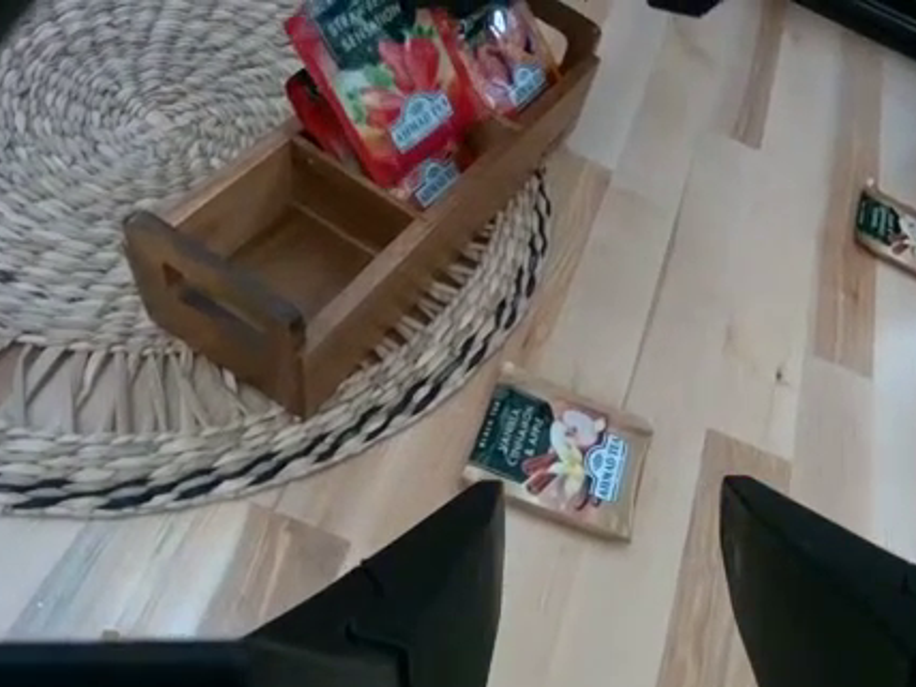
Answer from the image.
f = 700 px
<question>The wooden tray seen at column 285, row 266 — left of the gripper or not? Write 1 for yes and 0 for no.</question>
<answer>1</answer>
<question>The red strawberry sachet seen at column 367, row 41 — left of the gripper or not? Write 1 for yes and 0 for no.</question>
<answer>1</answer>
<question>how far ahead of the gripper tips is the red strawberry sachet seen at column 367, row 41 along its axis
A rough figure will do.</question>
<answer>22 cm</answer>
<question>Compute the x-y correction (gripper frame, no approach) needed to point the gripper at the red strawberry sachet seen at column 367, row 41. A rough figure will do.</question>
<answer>9 cm to the left; 9 cm up</answer>
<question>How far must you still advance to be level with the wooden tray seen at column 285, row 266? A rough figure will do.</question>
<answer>20 cm</answer>
